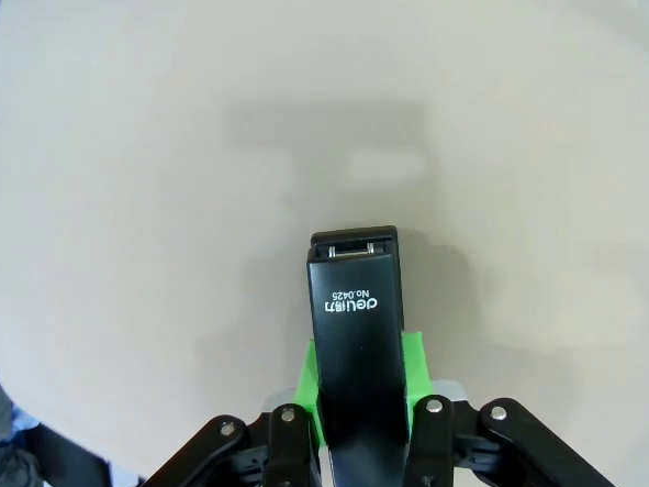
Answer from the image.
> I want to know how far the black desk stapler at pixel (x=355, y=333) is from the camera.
Approximately 0.120 meters.
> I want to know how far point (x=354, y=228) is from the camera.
Approximately 0.160 meters.
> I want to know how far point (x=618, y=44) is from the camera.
Approximately 0.123 meters.
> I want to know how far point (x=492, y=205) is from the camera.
Approximately 0.151 meters.
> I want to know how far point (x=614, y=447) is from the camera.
Approximately 0.179 meters.
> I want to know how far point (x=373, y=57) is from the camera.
Approximately 0.141 meters.
